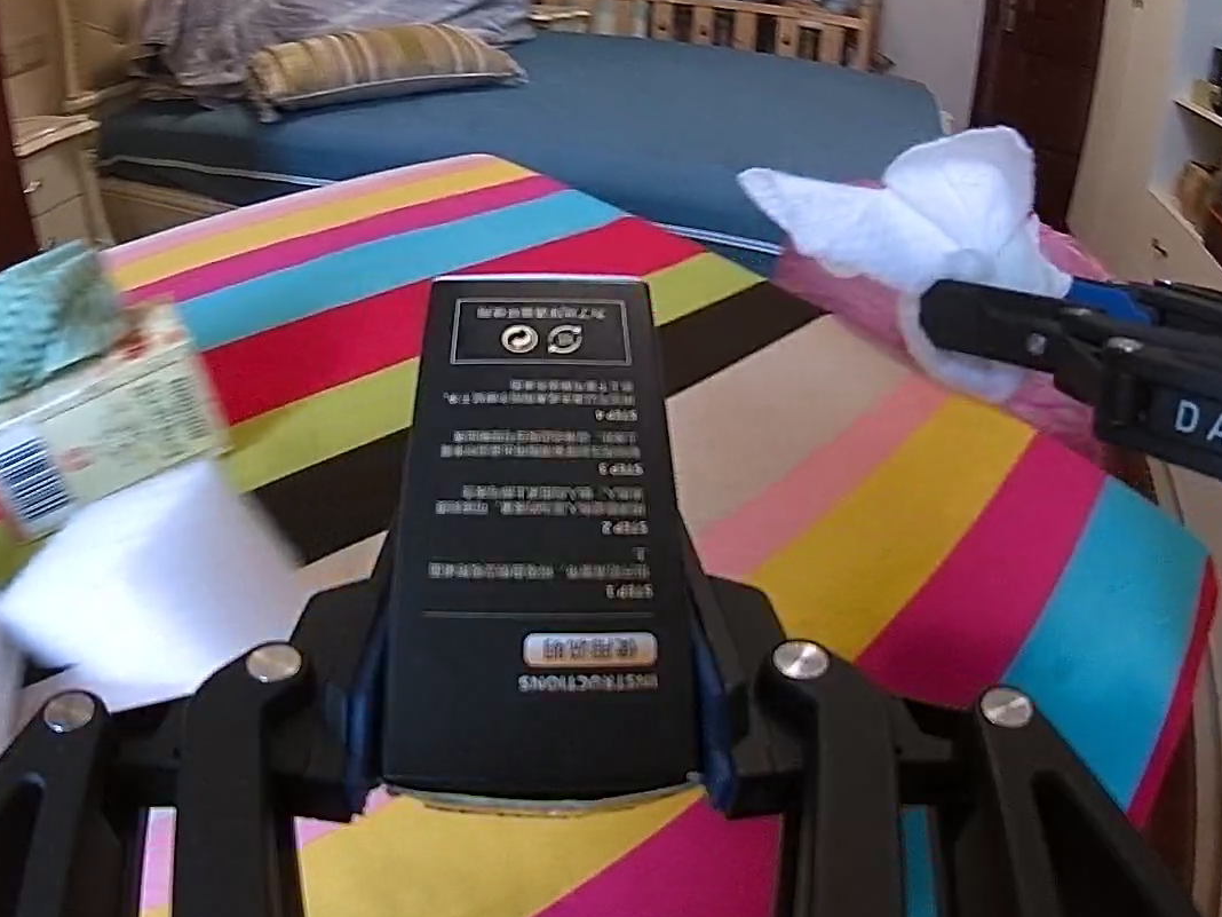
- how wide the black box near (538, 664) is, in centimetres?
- 4.0 centimetres
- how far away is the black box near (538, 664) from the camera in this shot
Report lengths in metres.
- 0.083 metres
